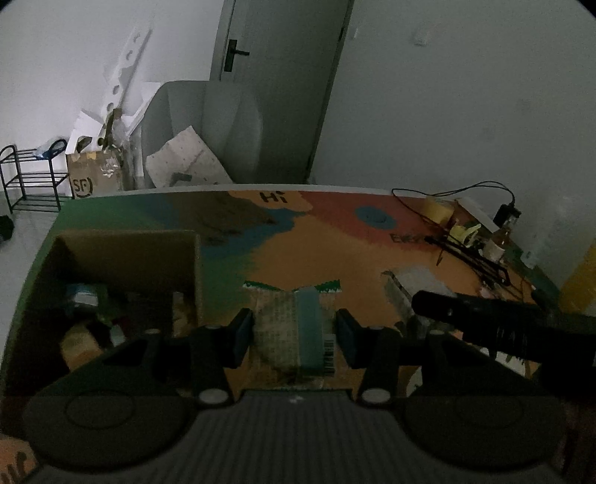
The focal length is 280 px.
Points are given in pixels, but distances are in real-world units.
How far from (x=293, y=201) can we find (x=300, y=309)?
43.2 centimetres

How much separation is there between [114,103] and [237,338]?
1.848 metres

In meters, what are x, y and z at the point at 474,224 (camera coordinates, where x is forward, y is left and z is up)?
(0.703, -0.538, 0.075)

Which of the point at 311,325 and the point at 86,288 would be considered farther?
the point at 86,288

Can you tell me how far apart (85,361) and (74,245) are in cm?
11.5

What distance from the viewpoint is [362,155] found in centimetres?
153.9

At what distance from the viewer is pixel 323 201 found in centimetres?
57.2

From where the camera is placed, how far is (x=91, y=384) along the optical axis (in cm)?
5.2

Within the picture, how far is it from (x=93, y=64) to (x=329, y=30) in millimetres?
1604

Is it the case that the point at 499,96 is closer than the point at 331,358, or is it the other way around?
the point at 331,358

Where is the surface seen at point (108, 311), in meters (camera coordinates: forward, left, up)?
(0.219, 0.179, -0.059)

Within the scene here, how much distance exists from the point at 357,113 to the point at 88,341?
68.46 inches

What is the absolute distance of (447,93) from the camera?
2.967 feet

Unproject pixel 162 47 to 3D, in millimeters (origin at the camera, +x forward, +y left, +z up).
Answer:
(1239, 822, 1259)

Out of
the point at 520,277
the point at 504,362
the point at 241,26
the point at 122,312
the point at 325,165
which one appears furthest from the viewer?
the point at 325,165

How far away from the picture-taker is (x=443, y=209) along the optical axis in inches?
22.96

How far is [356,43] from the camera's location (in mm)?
1428

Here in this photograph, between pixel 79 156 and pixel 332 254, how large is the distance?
64.49 inches

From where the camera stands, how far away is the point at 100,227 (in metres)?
0.369

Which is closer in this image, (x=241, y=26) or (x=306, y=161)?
(x=241, y=26)

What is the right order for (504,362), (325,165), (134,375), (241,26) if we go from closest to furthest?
(134,375) < (504,362) < (241,26) < (325,165)

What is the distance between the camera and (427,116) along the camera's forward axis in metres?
1.043

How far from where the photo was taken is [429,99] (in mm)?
1008
